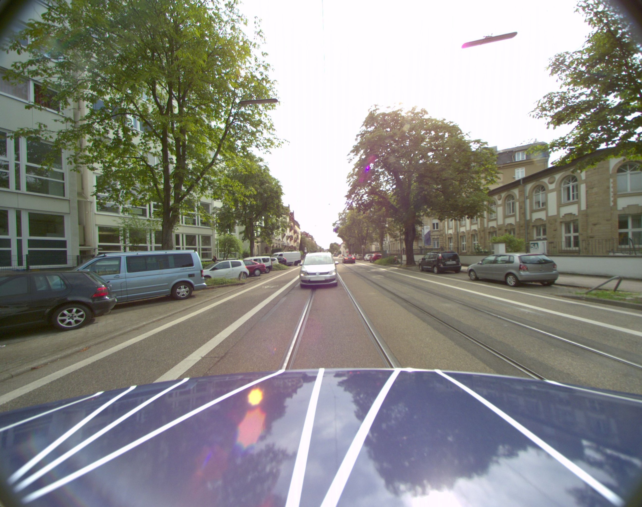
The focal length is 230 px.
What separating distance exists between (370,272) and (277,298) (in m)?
11.8

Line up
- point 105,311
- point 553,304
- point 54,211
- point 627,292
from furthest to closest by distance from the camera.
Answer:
1. point 54,211
2. point 627,292
3. point 553,304
4. point 105,311

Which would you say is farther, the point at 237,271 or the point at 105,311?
the point at 237,271

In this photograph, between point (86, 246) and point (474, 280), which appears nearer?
point (474, 280)

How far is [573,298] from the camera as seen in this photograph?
7574mm

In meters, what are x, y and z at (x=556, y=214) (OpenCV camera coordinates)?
(19.15, -3.37, 18.39)

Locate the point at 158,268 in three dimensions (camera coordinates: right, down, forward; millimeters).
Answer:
(-5978, 453, 8222)

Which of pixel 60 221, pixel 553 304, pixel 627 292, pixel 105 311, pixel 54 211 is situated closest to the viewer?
pixel 105 311

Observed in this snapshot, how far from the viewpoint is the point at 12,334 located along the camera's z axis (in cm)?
479

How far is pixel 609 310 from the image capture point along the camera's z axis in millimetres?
6199

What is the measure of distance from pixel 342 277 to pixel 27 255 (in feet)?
54.9

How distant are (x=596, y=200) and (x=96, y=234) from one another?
3530cm

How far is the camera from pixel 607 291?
822 centimetres

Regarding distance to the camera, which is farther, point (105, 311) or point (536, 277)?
point (536, 277)

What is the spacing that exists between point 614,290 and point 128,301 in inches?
679

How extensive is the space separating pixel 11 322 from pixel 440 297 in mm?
11397

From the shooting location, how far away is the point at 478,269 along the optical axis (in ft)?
37.8

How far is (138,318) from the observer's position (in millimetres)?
6670

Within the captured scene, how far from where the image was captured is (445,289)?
9877mm

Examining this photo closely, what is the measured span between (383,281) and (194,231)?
69.4 ft

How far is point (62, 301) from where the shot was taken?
5256mm

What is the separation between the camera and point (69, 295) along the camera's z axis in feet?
17.6

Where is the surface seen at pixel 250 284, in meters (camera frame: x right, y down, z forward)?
(-4.37, 1.70, 13.62)
